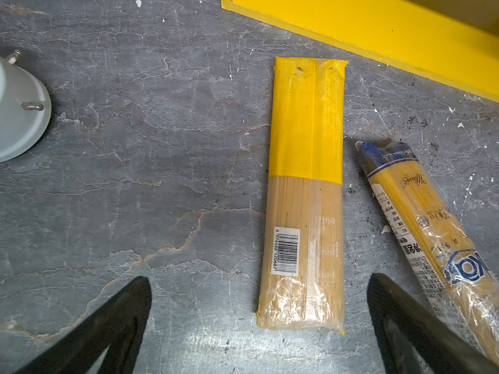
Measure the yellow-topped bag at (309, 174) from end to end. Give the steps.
Physical size ≈ 25.8 cm
Endpoints: (300, 329), (316, 59)
Apparent size = sqrt((316 - 300)^2 + (329 - 59)^2) = 270 px
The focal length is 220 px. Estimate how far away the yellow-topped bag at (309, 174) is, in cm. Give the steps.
Depth = focal length * physical size / apparent size = 220 * 25.8 / 270 = 21.0 cm
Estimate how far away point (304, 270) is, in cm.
20.2
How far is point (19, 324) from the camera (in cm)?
17.6
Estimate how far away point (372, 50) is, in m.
0.31
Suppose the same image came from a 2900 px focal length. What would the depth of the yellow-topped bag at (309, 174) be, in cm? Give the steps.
Depth = focal length * physical size / apparent size = 2900 * 25.8 / 270 = 277.1 cm
